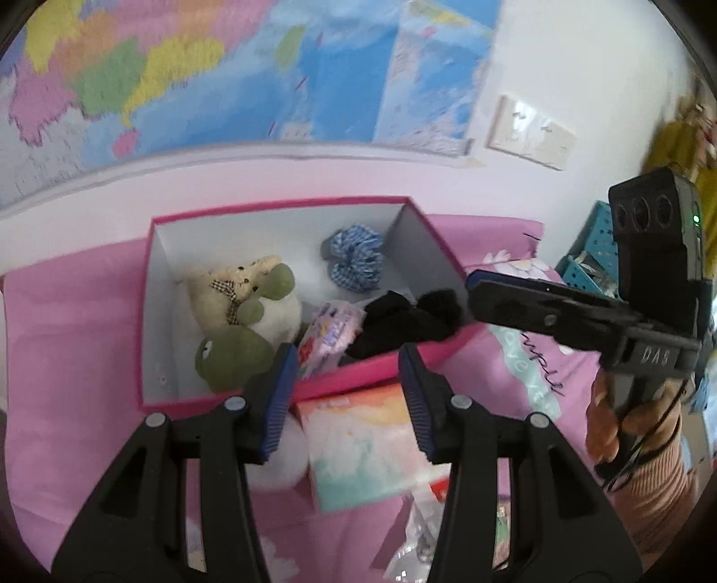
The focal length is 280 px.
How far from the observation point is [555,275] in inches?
17.41

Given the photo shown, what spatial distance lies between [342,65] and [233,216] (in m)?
0.184

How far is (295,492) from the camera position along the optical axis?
0.173 m

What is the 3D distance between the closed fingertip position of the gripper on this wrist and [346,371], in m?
0.039

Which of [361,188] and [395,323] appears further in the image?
[361,188]

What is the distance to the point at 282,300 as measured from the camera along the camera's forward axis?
22.8 cm

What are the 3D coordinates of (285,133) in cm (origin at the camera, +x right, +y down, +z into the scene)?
(-6.4, -15.1, 24.6)

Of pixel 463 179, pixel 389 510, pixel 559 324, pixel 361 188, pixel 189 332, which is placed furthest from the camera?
pixel 463 179

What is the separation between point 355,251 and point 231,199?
0.498 feet

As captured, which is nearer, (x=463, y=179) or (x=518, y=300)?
(x=518, y=300)

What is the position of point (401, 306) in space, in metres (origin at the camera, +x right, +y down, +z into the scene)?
(0.042, 0.018, 0.215)

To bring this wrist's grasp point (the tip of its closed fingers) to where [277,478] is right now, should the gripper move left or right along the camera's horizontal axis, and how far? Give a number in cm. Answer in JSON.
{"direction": "left", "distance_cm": 4.0}

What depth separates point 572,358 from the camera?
1.012ft

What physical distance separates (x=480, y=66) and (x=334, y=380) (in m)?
0.372

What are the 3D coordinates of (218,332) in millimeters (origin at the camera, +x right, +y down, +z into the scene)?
(-107, 41, 207)

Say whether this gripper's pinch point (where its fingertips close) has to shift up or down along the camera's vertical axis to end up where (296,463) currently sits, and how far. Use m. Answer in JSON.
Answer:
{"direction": "down", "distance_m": 0.071}

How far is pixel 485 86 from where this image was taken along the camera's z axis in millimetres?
251

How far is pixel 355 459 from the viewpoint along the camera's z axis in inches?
6.13

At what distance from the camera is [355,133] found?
10.59 inches

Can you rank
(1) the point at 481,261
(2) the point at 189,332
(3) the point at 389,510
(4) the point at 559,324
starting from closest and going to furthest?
1. (4) the point at 559,324
2. (3) the point at 389,510
3. (2) the point at 189,332
4. (1) the point at 481,261

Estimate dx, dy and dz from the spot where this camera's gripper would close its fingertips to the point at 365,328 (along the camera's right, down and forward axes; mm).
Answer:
(14, 1, 81)

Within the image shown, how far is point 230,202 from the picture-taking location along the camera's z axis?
283 mm

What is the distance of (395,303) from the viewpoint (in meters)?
0.217

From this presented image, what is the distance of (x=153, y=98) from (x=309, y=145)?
0.572ft

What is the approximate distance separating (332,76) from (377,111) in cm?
6.5

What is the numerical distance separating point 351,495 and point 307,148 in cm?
31.1

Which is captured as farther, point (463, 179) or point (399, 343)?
point (463, 179)
